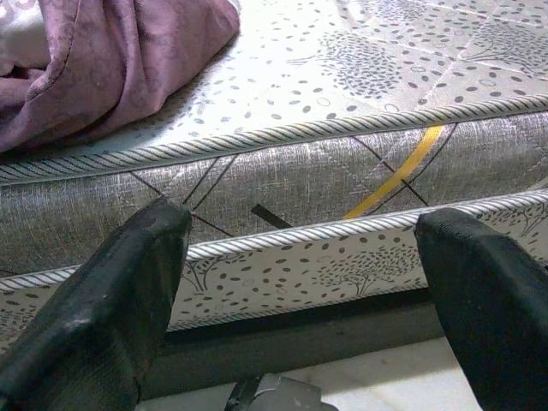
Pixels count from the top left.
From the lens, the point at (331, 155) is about 230 mm away.
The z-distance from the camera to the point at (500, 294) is 65 mm.
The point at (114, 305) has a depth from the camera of 57 mm.
